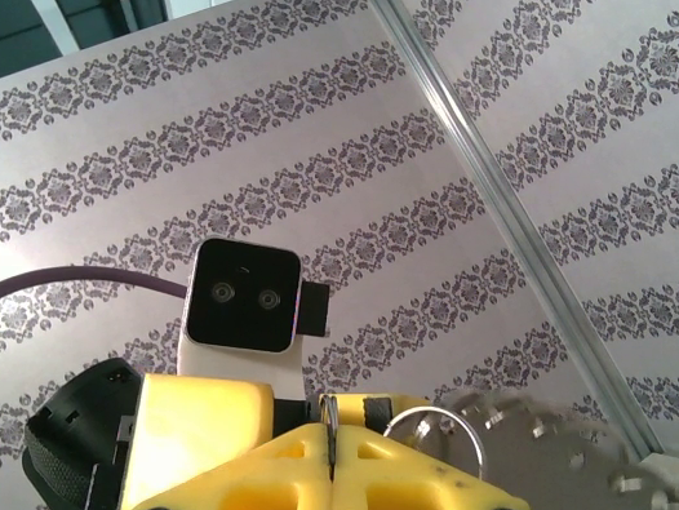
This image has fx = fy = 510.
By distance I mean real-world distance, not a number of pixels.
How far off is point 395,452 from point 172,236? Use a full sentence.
Taking depth into account, point 172,236 and point 395,452 are 698 mm apart.
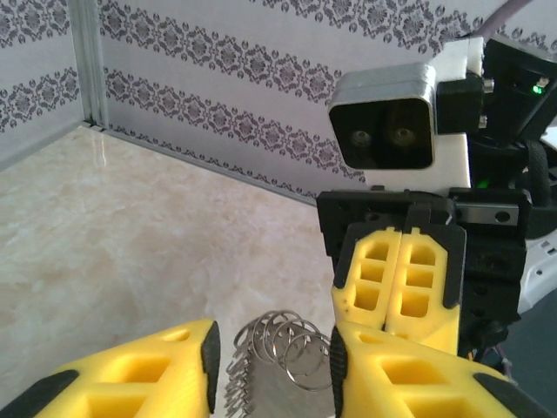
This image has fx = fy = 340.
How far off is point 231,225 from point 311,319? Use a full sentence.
Taking depth into account, point 311,319 and point 231,225 are 212 mm apart.
